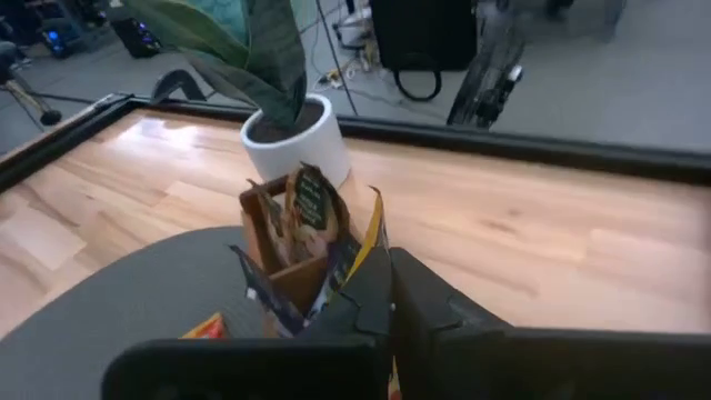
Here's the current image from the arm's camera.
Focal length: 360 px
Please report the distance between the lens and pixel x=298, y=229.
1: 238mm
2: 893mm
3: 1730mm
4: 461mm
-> 1
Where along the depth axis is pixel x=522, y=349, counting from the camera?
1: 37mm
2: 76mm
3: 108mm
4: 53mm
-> 1
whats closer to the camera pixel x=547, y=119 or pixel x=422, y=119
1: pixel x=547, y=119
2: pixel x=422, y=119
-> 1
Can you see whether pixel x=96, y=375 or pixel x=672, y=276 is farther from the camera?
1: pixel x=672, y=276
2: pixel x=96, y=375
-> 2
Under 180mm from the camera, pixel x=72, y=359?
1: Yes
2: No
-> 2
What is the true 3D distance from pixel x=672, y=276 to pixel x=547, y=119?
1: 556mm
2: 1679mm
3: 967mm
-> 2
